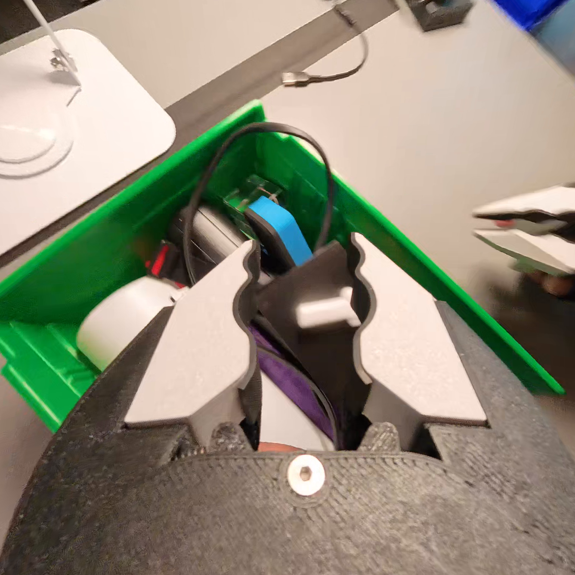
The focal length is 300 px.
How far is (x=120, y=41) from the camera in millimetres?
314

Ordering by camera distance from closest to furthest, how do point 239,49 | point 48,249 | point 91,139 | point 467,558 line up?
point 467,558, point 48,249, point 91,139, point 239,49

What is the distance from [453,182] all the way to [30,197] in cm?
41.8

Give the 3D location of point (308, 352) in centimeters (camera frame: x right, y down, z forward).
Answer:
(1.5, 4.2, 20.1)

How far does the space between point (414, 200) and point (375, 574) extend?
0.331 m

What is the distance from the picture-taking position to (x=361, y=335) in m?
0.081

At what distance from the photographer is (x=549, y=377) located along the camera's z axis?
187 mm

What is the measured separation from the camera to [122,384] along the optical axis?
74 millimetres

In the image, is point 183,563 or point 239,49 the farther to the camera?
point 239,49

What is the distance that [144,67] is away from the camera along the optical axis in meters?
0.311

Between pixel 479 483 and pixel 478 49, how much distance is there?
51.4 centimetres

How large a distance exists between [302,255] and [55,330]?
0.565 ft

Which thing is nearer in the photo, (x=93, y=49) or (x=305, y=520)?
(x=305, y=520)

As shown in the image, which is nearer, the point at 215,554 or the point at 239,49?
the point at 215,554

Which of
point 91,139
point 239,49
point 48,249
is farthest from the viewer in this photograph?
point 239,49

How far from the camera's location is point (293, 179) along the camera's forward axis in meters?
0.232

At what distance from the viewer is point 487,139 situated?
0.339m

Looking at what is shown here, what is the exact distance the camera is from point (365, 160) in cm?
31.8

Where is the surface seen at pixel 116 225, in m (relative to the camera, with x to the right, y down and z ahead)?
(-0.105, -0.040, 0.193)

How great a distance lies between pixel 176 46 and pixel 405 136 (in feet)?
0.885

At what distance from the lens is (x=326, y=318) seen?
193mm

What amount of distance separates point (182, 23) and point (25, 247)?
284 millimetres

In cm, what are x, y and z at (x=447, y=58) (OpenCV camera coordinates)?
(20.5, -29.2, 35.5)
